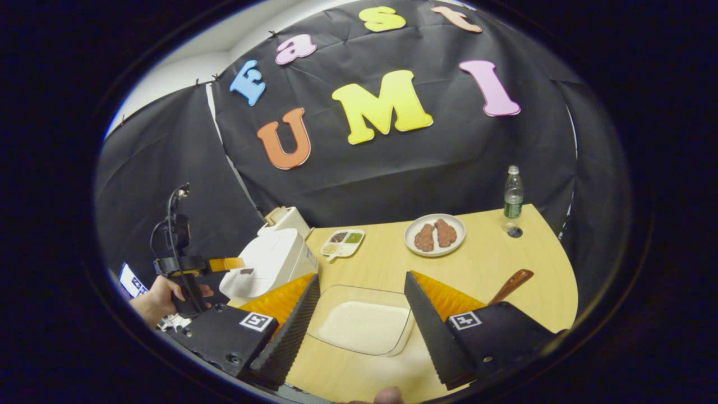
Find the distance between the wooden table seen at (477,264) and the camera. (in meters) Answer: about 0.371 meters
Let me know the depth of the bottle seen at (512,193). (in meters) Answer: about 0.360 meters
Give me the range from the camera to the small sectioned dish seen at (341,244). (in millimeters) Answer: about 652 millimeters
